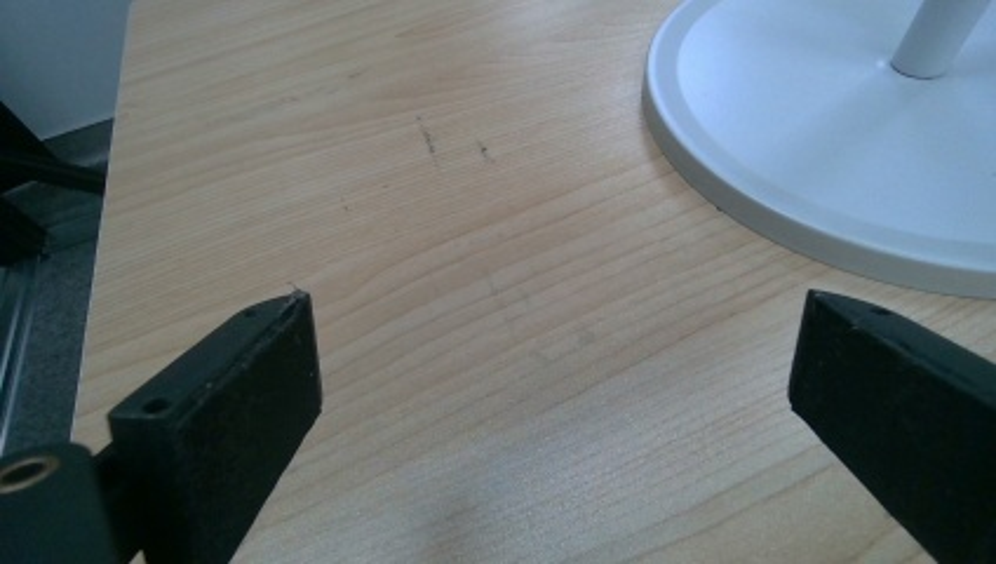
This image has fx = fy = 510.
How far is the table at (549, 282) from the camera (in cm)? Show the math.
Physical span ≈ 28.7 cm
Edges: (95, 282), (879, 282)
Span in the image = 879 − 95 = 784 px
Distance from the camera = focal length × physical span ÷ span in the image = 510 × 28.7 ÷ 784 = 18.7 cm
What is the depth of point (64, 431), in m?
0.865
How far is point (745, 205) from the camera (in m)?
0.175
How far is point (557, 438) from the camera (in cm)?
14.5
